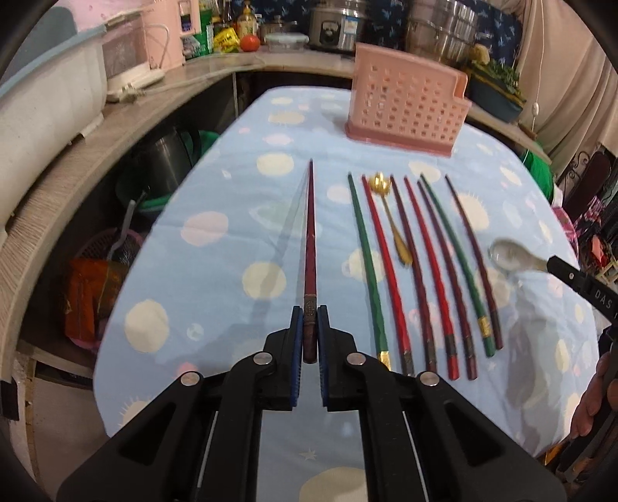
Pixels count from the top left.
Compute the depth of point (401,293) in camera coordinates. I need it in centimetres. approximately 19.0 cm
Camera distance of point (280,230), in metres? approximately 0.218 m
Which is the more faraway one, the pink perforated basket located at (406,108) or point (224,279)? the pink perforated basket located at (406,108)
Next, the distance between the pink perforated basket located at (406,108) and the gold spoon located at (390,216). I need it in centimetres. approximately 17.6 cm
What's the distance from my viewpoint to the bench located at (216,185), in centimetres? approximately 24.9 cm
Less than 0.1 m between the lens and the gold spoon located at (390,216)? no
